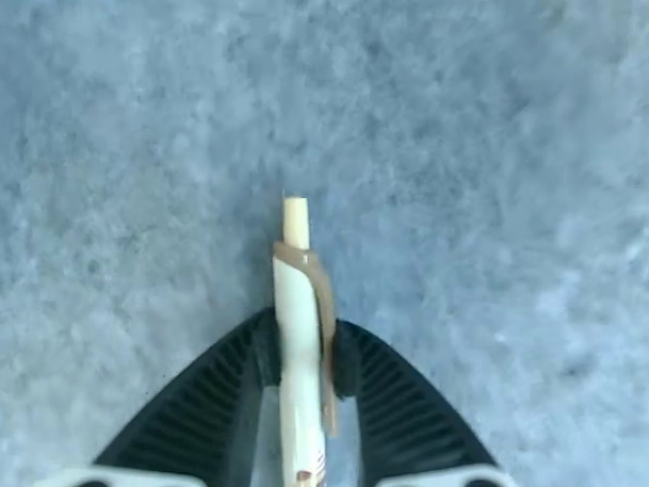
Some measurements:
The pen near (297,294) is how far from the camera? -> around 0.107 m
Judge whether pixel (374,400) lies more than 0.05 m away from the camera. -> yes
Depth estimate for pixel (195,234), please. -> around 0.108 m
Next, the distance between the pen near (297,294) and pixel (195,234). -> around 0.026 m
Depth reading at pixel (373,318)? -> around 0.114 m
